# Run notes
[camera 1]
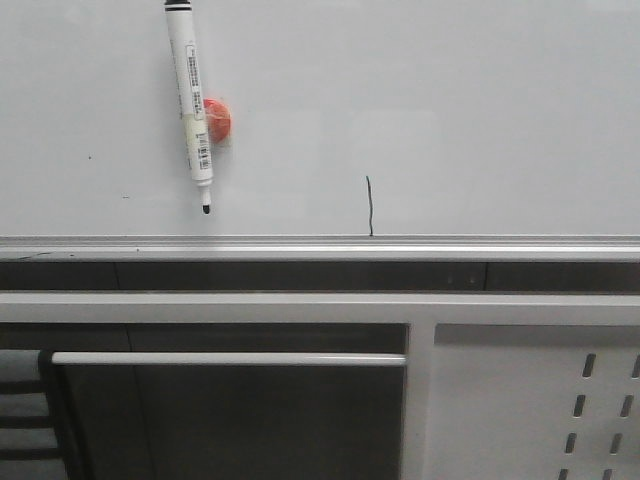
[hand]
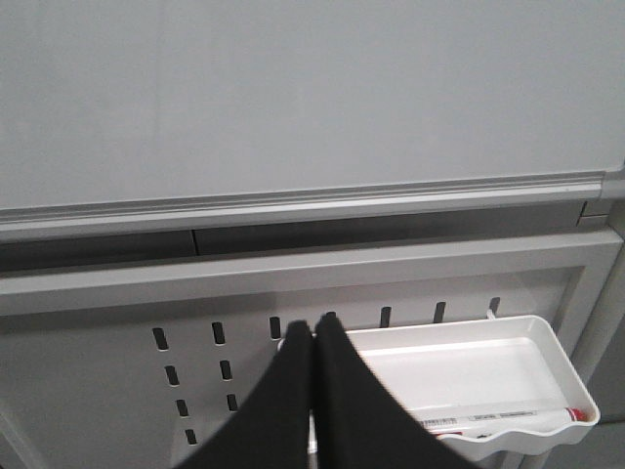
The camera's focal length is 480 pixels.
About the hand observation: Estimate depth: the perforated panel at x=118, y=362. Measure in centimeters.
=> 34.8 cm.
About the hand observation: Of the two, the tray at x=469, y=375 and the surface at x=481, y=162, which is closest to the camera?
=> The surface at x=481, y=162.
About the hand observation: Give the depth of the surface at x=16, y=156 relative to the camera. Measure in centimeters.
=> 24.4 cm.
